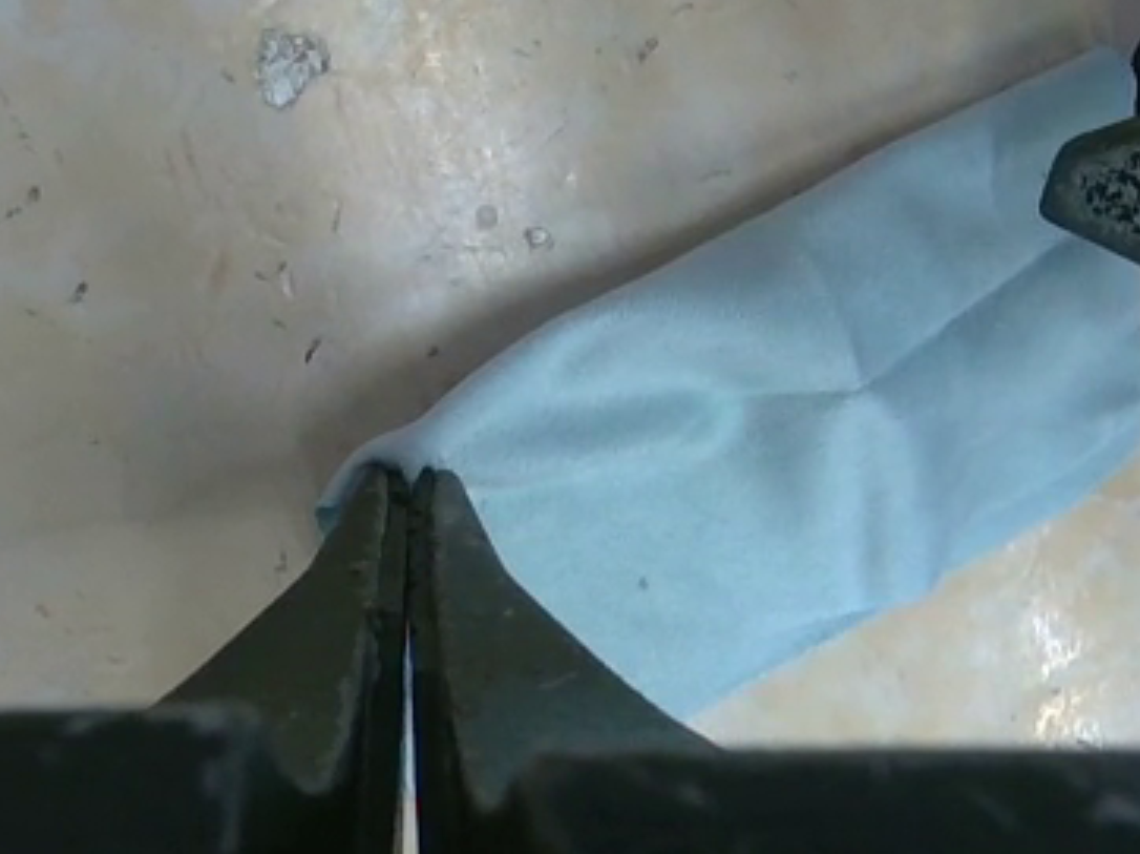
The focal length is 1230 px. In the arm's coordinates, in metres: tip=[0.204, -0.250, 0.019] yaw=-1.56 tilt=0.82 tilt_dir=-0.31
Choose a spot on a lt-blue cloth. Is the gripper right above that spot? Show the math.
Lt-blue cloth: at (744, 455)
Going straight down, the gripper lands at: (391, 487)
Error right in the picture ≈ 0.050 m
Error up in the picture ≈ 0.001 m
Picture right, in the arm's axes = (cos(yaw), sin(yaw)) = (cos(-1.56), sin(-1.56)) = (0.011, -1.000)
Picture up, in the arm's axes = (-sin(yaw), cos(yaw)) = (1.000, 0.011)
Move = error right × picture right + error up × picture up = 0.050 × (0.011, -1.000) + 0.001 × (1.000, 0.011) = (0.002, -0.050) m
Goal = tip + move = (0.204, -0.250) + (0.002, -0.050) = (0.206, -0.300) m
Length of the move = √(0.002² + (-0.050)²) = 0.050 m
Lined up (within 0.02 m)? 0.050 ≥ 0.02, so no
